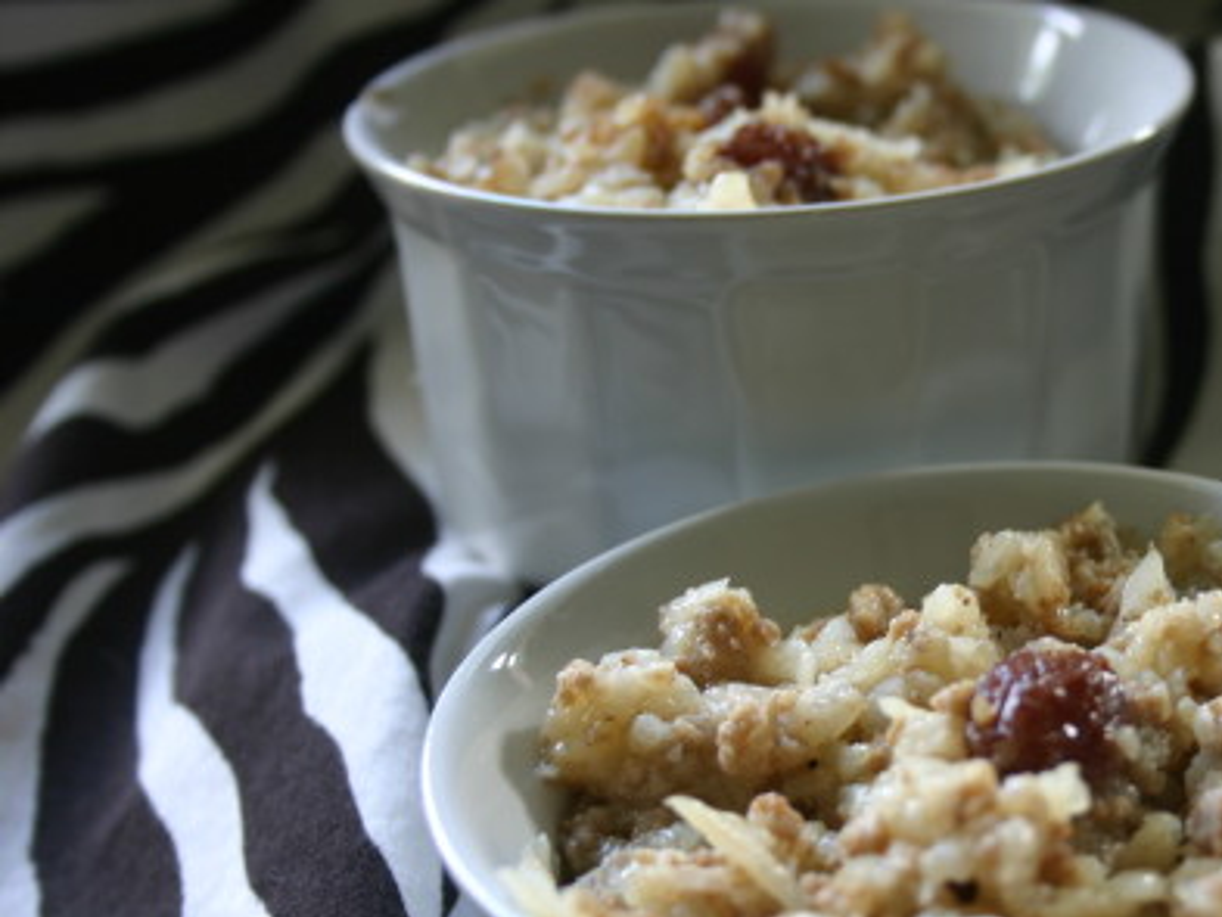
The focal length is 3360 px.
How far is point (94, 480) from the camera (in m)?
0.430
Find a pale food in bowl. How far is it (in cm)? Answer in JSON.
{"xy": [959, 784], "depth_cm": 28.8}
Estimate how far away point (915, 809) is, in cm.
28.9
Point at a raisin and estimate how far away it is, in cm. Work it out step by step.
Position in the image: (1049, 713)
Edge pixels: (968, 716), (1127, 713)
Apparent span = √((1127 - 968)² + (716 - 713)²) = 159 px
Actual span ≈ 1.4 cm
Distance from the camera = focal length × actual span / apparent span = 3360 × 1.4 / 159 = 29.6 cm
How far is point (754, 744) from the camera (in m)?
0.309
